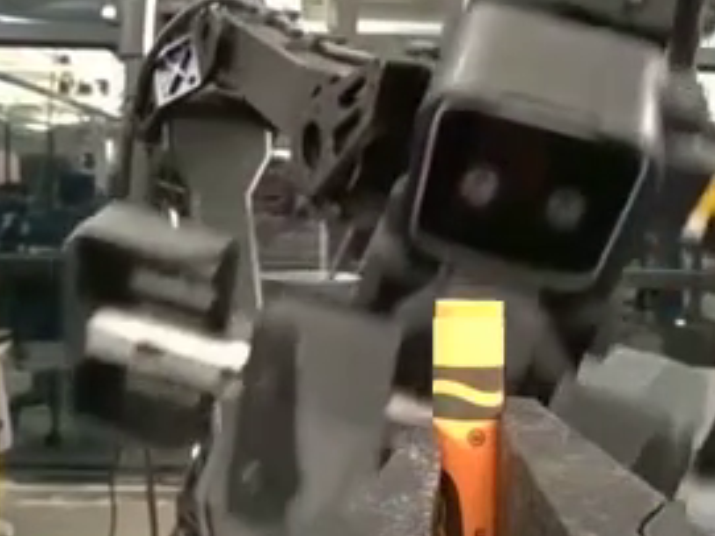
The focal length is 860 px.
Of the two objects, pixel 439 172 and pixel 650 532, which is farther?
pixel 439 172

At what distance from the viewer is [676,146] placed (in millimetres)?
175

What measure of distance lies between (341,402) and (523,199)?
0.057 meters

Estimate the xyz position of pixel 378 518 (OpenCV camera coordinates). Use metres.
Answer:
(0.002, 0.022, 0.073)

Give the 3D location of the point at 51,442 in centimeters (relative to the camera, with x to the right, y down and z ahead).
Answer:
(-121.3, 69.3, 338.5)

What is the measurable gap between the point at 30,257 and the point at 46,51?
793mm

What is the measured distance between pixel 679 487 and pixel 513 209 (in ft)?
0.218

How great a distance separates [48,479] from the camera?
3.199 meters

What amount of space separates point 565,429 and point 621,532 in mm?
26

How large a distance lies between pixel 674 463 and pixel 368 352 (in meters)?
0.064

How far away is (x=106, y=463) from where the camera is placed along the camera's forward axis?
11.094ft

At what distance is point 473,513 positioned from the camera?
0.093 m

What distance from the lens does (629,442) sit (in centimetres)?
16.4

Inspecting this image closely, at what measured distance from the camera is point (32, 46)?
10.886 ft

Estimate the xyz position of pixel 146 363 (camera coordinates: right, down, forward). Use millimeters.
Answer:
(-51, 23, 207)

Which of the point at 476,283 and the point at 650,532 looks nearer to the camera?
the point at 650,532

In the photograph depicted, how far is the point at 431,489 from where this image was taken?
8.0 cm

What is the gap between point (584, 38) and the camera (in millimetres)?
185

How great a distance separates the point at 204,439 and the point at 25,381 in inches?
135.92

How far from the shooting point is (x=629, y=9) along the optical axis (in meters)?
0.213
